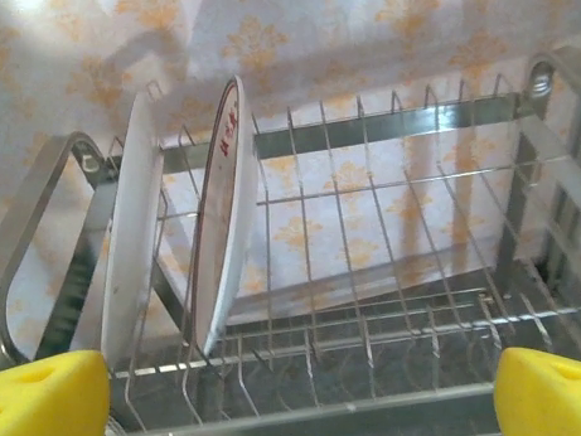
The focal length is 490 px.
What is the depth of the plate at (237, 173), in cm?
26.1
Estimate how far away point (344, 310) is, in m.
0.647
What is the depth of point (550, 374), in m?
0.078
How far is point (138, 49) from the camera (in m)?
0.425
